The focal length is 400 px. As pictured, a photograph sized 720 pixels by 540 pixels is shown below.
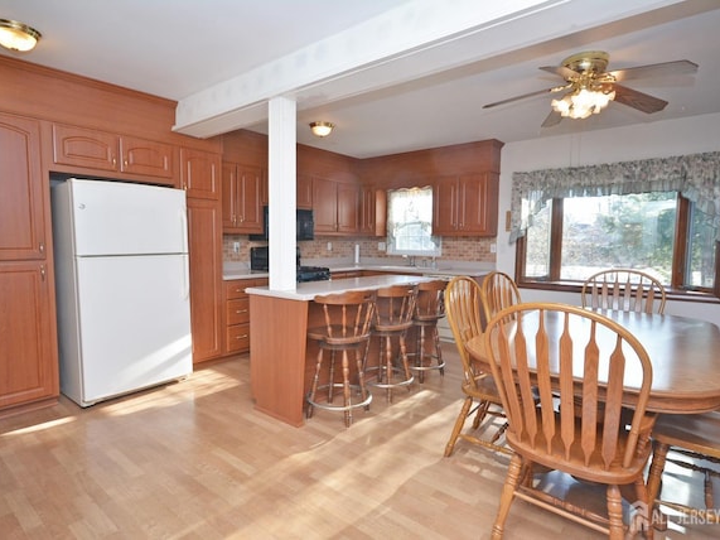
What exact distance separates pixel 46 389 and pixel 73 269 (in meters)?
0.91

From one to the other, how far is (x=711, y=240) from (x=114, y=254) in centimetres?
520

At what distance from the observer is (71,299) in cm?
295

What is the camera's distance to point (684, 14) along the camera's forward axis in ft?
6.69

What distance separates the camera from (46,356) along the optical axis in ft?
9.62

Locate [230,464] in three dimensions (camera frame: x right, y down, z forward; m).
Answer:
(-0.71, 1.07, 2.21)

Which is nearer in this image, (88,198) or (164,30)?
(164,30)

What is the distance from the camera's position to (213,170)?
3888mm

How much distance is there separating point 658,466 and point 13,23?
3925 mm

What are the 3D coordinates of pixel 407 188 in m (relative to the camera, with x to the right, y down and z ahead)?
(0.66, -1.13, 5.57)

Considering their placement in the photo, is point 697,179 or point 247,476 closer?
point 247,476

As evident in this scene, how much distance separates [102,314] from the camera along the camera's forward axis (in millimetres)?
2968

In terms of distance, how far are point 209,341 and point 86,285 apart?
129 centimetres

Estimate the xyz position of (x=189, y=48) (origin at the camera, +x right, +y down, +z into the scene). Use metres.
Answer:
(-1.07, -1.39, 2.52)

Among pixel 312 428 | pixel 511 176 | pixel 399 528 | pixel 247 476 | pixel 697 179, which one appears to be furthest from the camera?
pixel 511 176

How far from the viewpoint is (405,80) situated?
2.38 meters

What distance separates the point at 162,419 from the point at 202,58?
2.46 metres

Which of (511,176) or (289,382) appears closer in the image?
(289,382)

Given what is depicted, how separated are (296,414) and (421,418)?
0.87m

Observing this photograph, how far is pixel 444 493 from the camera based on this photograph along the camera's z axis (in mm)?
1970

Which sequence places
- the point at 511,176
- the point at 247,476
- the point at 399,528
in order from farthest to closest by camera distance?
the point at 511,176, the point at 247,476, the point at 399,528

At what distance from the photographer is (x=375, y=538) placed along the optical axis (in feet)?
5.50

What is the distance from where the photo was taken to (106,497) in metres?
1.93
